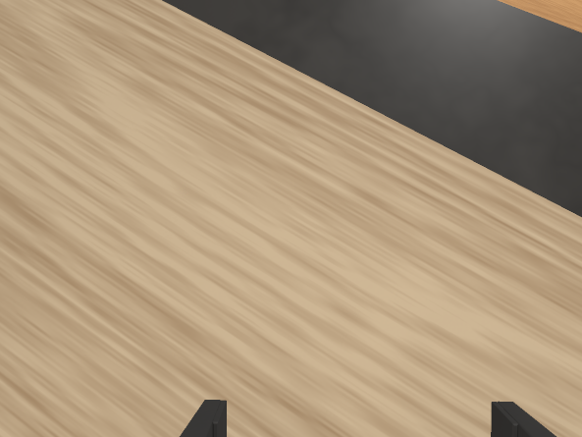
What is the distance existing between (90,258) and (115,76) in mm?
69

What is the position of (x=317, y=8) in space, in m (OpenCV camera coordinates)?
(0.010, -0.078, 0.207)

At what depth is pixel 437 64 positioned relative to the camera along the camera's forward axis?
19.5 centimetres

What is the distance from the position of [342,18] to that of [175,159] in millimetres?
81

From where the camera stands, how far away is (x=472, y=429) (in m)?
0.15

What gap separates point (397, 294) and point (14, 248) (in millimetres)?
122

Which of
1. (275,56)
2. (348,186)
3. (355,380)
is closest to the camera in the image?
(355,380)

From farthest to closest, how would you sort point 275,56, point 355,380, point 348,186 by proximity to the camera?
1. point 275,56
2. point 348,186
3. point 355,380

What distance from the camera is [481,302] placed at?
0.537 feet

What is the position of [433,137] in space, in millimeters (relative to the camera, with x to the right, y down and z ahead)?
(48, -27, 185)

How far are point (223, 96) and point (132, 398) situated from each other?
103mm

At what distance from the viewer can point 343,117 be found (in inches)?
7.44

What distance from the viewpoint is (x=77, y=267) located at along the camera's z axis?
0.17 metres

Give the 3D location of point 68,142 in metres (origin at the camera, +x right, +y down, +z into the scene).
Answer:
(-0.077, -0.026, 0.191)

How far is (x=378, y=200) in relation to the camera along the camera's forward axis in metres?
0.18

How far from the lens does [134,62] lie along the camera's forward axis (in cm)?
20.2

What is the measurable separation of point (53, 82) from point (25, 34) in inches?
1.03

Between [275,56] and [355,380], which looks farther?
[275,56]

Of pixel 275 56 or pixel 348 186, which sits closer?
pixel 348 186

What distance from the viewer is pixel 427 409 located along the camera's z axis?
0.15 m

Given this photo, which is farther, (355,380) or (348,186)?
(348,186)

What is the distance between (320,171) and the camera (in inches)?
7.17

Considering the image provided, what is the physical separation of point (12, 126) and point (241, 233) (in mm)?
92
